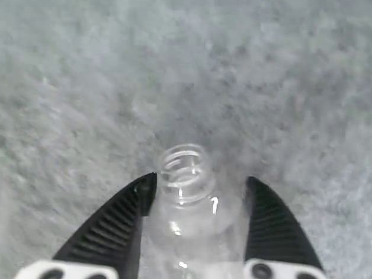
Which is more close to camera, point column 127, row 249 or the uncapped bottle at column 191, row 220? Point column 127, row 249.
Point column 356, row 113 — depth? ~11.5 cm.
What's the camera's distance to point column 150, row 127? ~12.0 cm.
